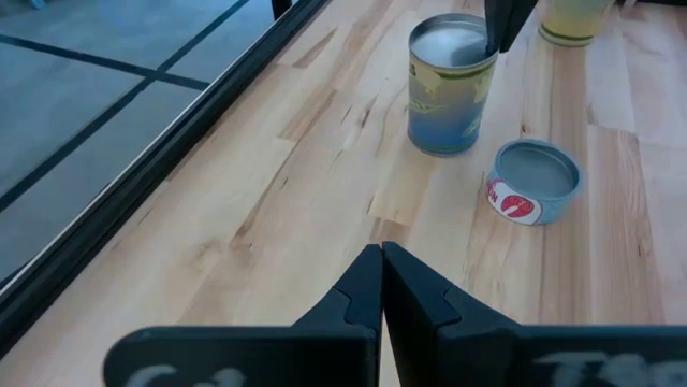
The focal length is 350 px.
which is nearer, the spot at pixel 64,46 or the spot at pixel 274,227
The spot at pixel 274,227

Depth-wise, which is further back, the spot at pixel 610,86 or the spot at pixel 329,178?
The spot at pixel 610,86

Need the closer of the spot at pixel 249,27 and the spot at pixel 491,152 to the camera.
The spot at pixel 491,152

